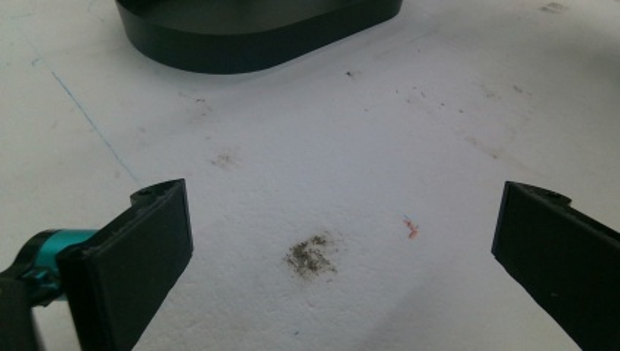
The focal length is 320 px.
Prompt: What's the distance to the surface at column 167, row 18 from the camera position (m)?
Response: It's 0.267 m away.

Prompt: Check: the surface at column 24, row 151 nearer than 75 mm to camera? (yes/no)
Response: No

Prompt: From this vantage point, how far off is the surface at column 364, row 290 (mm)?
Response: 142 mm or so.

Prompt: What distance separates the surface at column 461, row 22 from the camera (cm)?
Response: Maybe 34.7 cm.

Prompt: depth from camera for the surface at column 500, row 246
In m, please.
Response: About 0.092 m.

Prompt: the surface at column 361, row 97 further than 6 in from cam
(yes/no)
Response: Yes

